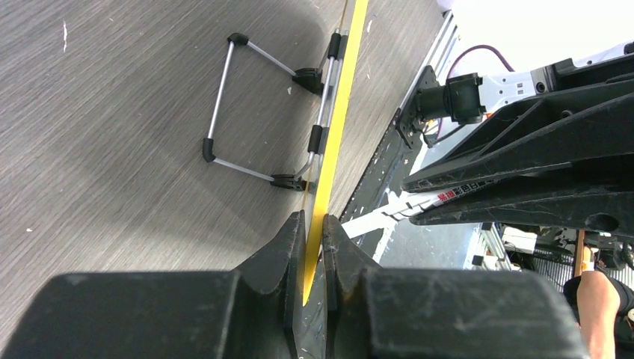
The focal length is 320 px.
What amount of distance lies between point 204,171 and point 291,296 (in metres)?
0.288

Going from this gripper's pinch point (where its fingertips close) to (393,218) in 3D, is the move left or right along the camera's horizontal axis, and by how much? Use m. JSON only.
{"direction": "right", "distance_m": 0.041}

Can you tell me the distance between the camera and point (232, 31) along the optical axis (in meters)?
0.373

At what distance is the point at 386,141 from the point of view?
592mm

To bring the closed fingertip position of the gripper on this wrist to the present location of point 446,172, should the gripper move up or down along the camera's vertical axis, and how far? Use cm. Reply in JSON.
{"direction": "up", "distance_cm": 2.2}

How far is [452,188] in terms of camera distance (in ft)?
0.524

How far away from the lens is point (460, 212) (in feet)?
0.513

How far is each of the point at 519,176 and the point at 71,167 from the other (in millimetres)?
324

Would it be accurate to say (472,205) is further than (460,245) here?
No

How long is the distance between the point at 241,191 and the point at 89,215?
151 mm

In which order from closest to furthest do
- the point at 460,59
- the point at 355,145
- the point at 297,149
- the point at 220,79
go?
the point at 220,79 → the point at 297,149 → the point at 355,145 → the point at 460,59

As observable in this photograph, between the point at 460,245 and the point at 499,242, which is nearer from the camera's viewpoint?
the point at 460,245

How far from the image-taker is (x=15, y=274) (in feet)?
0.799

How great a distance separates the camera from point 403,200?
0.165 metres

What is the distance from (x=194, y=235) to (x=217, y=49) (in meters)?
0.206

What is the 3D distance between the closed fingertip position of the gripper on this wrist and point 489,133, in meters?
0.110

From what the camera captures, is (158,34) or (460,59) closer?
(158,34)

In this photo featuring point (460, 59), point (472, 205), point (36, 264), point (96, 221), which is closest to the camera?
point (472, 205)

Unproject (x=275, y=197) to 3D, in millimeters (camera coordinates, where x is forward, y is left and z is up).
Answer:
(417, 53, -20)

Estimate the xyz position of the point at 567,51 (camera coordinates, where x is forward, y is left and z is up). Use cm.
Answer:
(74.3, -58.4, 30.2)

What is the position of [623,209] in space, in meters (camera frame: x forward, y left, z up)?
(0.117, -0.112, -0.010)

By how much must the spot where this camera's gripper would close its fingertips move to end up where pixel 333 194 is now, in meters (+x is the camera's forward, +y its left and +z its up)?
(0.344, -0.027, -0.001)

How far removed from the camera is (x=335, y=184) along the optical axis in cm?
49.7

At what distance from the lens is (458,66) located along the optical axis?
827 millimetres

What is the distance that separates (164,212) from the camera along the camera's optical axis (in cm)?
31.9

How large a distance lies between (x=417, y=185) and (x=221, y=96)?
0.877 ft

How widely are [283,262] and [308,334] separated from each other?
413mm
